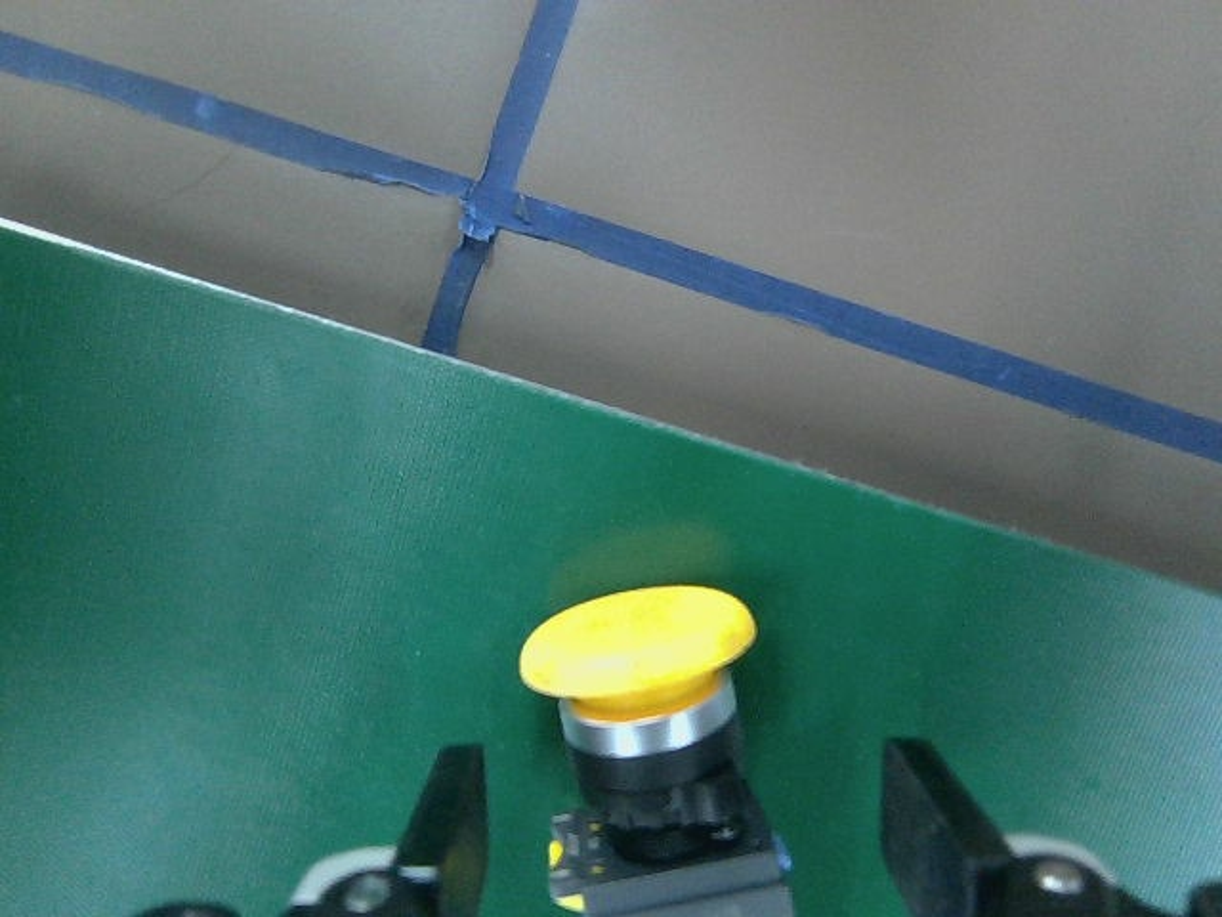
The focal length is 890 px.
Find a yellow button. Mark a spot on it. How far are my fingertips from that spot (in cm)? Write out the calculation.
Where the fingertips would meet: at (680, 778), depth ≈ 16.0 cm
Yellow button: at (634, 654), depth ≈ 15.4 cm
Forward = object depth - fingertip depth = 15.4 - 16.0 = -0.6 cm
Right of the fingertips ≈ -0.8 cm
Down from the fingertips ≈ -2.4 cm
Total distance = sqrt(forward^2 + right^2 + down^2) = sqrt((-0.6)^2 + (-0.8)^2 + (-2.4)^2) = 2.6 cm
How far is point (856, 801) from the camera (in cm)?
13.4
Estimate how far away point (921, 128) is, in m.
0.233
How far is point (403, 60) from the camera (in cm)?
23.3
